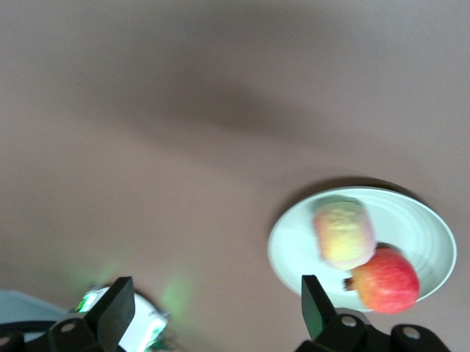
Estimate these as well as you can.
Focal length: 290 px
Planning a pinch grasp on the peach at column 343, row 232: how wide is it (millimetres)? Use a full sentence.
The estimated width of the peach at column 343, row 232 is 61 millimetres.
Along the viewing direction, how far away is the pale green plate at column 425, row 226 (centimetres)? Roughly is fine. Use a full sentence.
The pale green plate at column 425, row 226 has a depth from the camera of 35 centimetres.
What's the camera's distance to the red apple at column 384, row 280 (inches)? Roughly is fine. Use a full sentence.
The estimated depth of the red apple at column 384, row 280 from the camera is 13 inches.
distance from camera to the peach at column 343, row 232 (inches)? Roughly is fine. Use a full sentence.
The depth of the peach at column 343, row 232 is 12 inches.
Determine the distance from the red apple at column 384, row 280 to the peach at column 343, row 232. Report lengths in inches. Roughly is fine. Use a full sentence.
The straight-line distance between the red apple at column 384, row 280 and the peach at column 343, row 232 is 4 inches.
